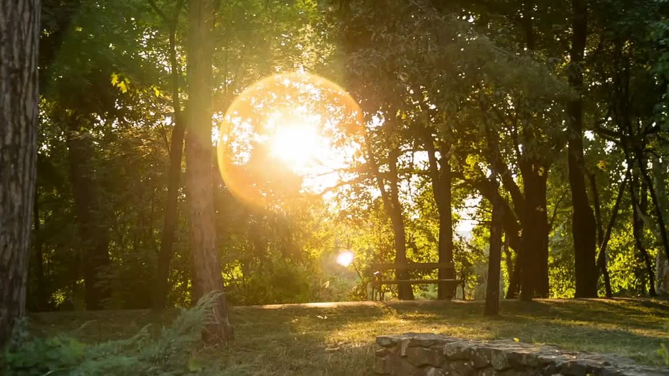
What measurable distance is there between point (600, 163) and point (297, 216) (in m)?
11.8

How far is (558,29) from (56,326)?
54.7 ft

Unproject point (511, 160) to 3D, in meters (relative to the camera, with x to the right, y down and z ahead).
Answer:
(4.16, -0.64, 17.62)

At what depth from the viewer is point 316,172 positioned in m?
29.3

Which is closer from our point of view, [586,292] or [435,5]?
[435,5]

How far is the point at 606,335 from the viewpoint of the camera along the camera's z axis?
1222 centimetres

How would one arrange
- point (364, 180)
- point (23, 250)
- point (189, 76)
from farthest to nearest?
1. point (364, 180)
2. point (189, 76)
3. point (23, 250)

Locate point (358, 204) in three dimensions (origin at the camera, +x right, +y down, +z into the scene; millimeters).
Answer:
(988, 663, 30529)

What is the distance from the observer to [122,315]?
16517mm

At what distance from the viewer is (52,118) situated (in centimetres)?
2471

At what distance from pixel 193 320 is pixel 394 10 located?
40.8 feet

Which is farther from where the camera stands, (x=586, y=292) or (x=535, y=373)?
(x=586, y=292)

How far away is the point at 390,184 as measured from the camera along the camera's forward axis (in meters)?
27.9

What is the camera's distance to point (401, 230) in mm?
27013

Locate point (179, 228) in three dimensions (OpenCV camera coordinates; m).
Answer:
(-5.53, 1.46, 26.56)

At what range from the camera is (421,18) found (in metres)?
15.8

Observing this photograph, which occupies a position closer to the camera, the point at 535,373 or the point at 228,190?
the point at 535,373

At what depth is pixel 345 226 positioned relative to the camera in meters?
34.9

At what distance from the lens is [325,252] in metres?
39.8

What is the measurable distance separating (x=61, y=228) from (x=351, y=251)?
683 inches

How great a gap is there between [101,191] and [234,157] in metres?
5.55

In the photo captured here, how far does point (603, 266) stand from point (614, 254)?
18.1m

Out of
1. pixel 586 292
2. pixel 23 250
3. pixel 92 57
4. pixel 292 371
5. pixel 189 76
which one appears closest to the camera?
pixel 23 250
